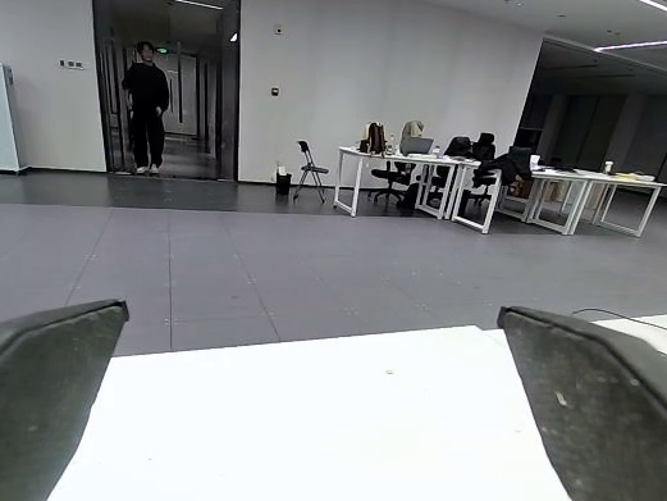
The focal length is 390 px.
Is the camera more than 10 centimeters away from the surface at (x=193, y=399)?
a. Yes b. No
a

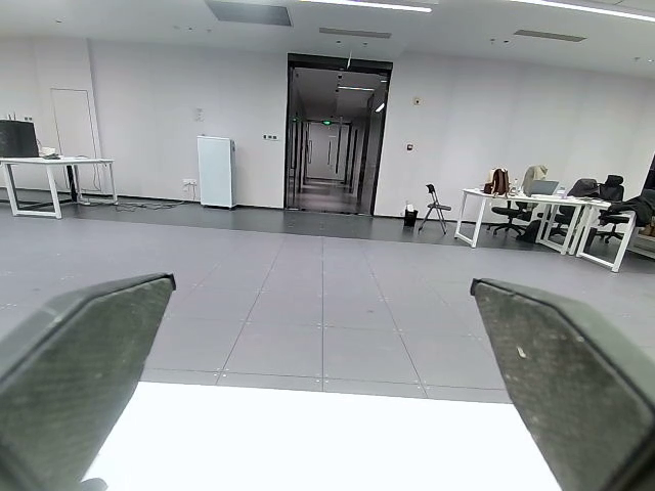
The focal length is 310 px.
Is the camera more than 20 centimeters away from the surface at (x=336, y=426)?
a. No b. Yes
b

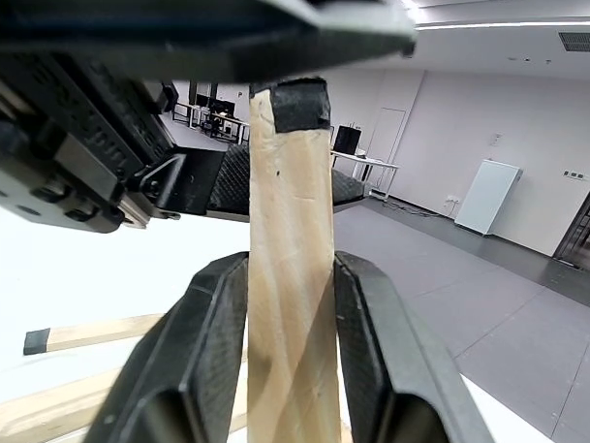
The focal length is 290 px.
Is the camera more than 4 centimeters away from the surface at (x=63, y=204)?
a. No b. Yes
b

